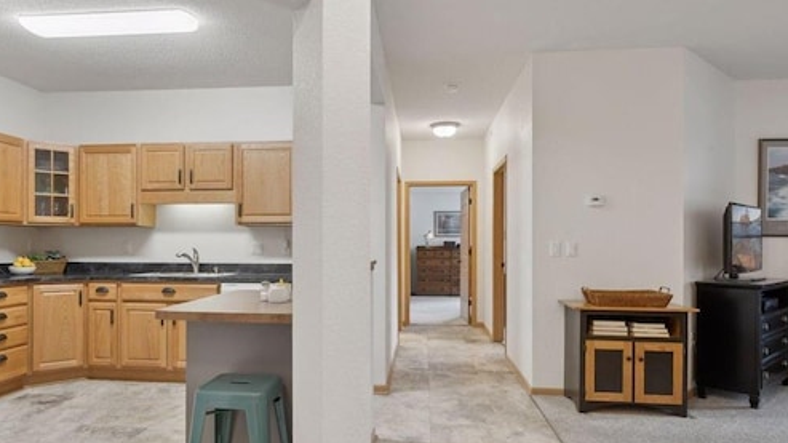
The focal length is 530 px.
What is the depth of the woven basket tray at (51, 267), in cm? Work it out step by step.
Edges: (35, 267), (67, 265)
Actual size ≈ 29.2 cm
Size in pixels = √((67 - 35)² + (267 - 265)²) = 32 px
Distance from the camera = focal length × actual size / size in pixels = 530 × 29.2 / 32 = 483.6 cm
